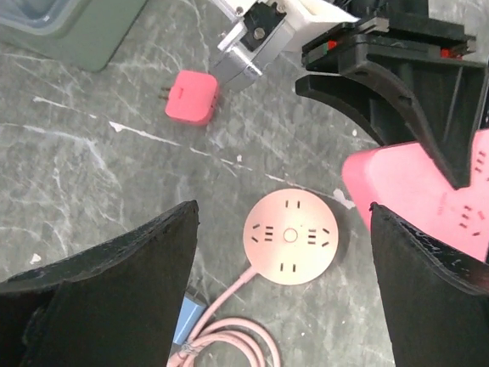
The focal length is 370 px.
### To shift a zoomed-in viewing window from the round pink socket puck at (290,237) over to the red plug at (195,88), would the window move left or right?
Left

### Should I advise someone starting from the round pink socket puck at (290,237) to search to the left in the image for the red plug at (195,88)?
Yes

